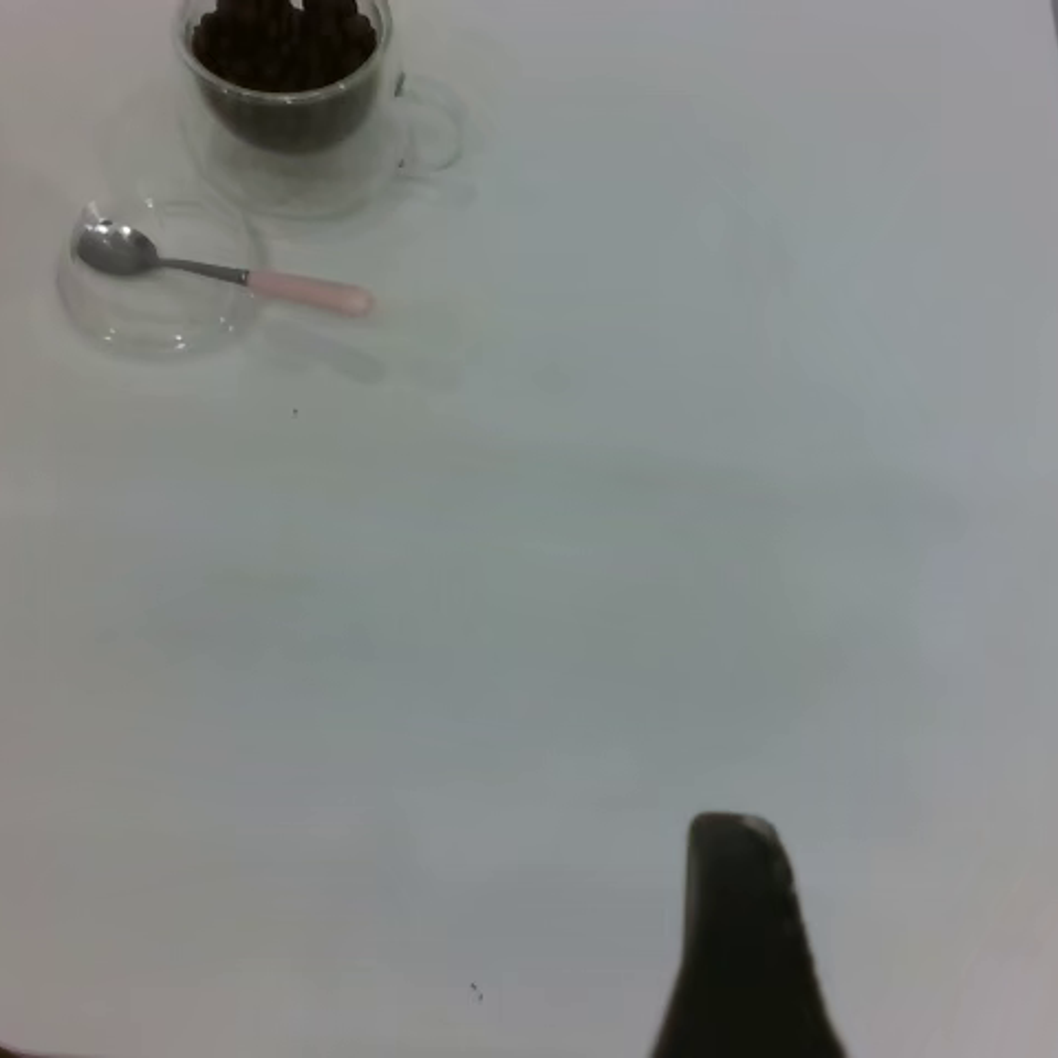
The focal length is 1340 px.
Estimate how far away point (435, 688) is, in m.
0.493
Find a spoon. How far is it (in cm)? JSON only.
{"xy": [113, 247], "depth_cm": 57.5}
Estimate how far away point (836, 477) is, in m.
0.545
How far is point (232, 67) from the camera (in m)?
0.554
